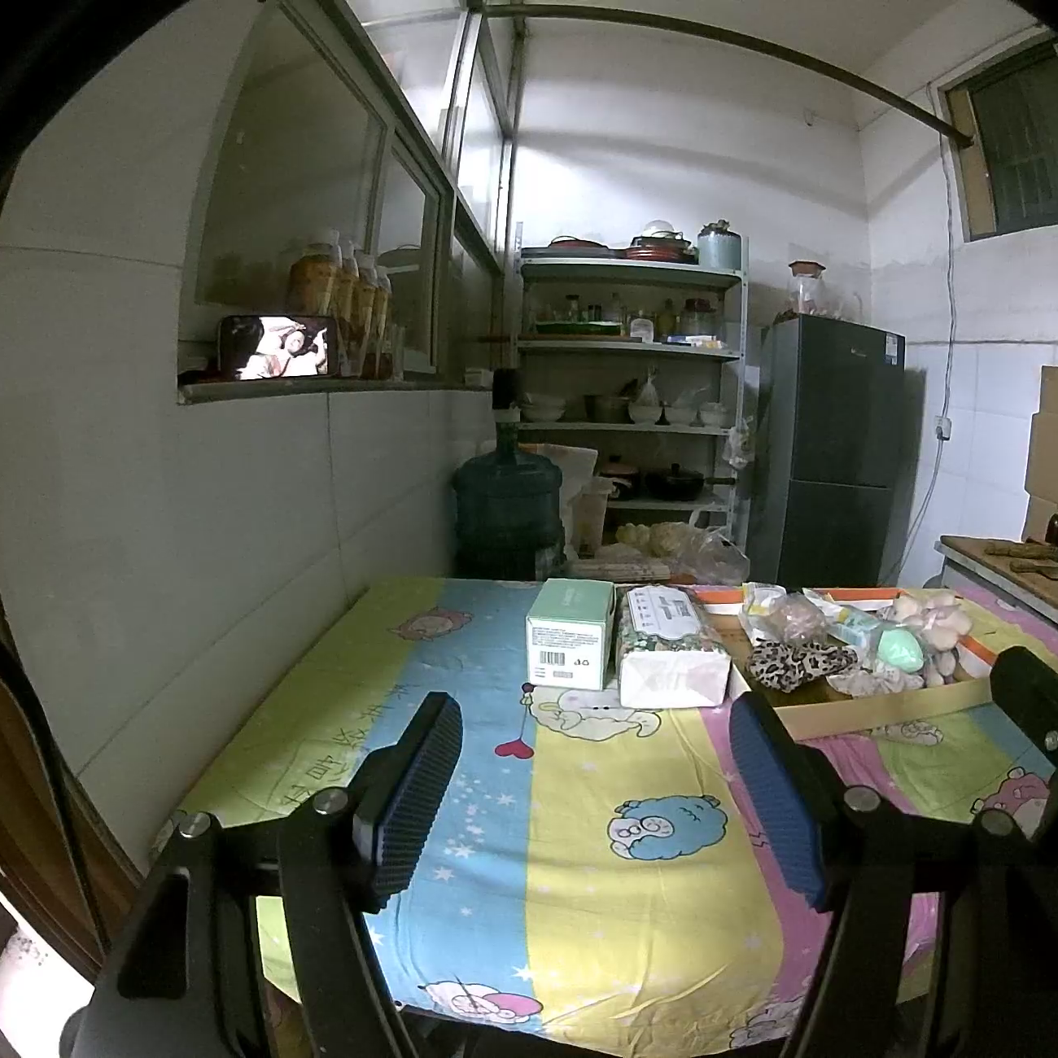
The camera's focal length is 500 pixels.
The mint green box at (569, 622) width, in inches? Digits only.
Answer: 3
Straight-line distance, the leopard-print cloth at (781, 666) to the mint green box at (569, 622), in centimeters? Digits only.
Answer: 19
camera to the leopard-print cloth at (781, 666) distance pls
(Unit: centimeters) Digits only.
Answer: 41
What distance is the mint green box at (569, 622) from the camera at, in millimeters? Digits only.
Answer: 399
